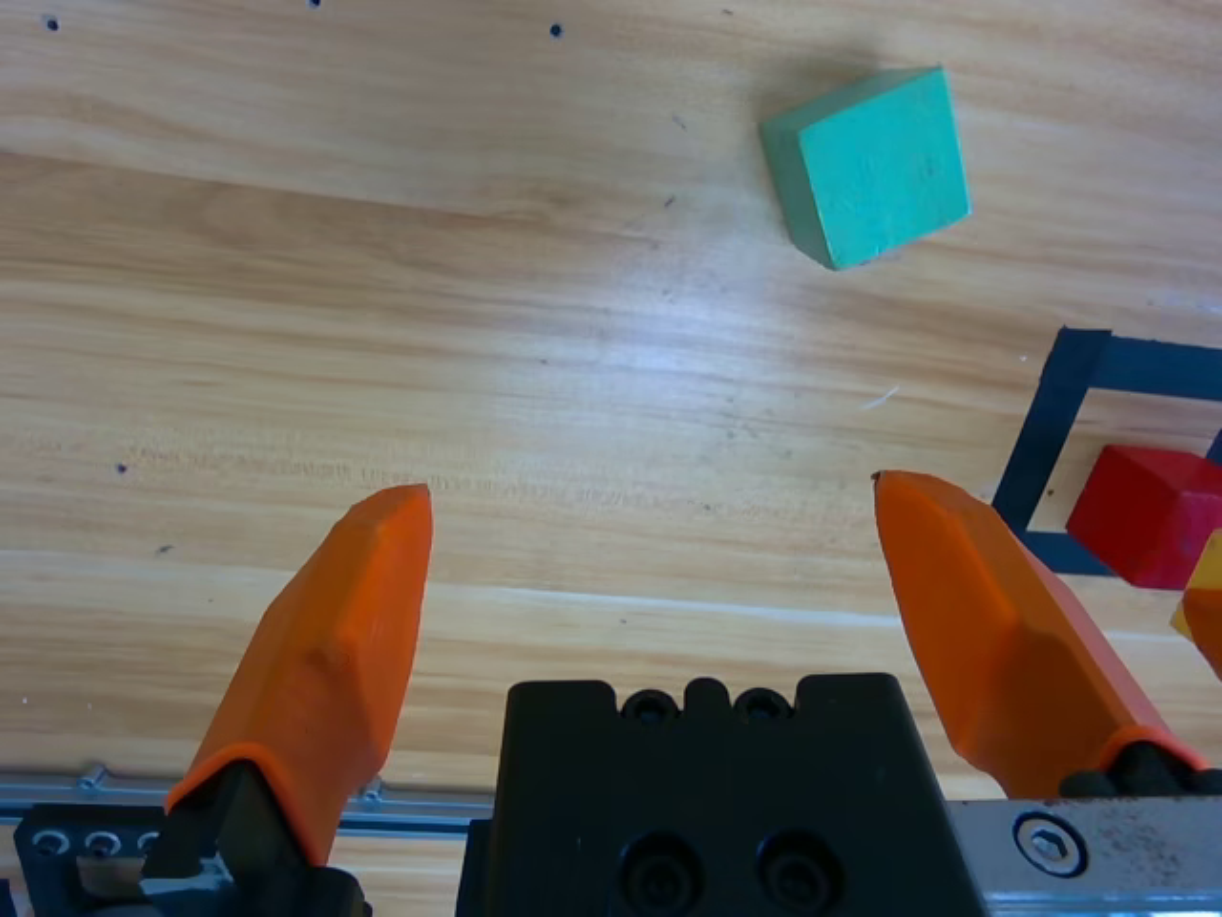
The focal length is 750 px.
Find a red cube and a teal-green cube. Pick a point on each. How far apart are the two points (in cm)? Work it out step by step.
Red cube: pixel (1146, 516), depth ≈ 26.8 cm
Teal-green cube: pixel (869, 165), depth ≈ 19.8 cm
Offset across the image ≈ 15.9 cm
Depth offset = 26.8 - 19.8 = 7.0 cm
Distance = sqrt(offset across the image^2 + depth offset^2) = sqrt(15.9^2 + 7.0^2) = 17.4 cm
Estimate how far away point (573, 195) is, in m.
0.234
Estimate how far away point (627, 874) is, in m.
0.063
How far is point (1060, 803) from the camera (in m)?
0.072
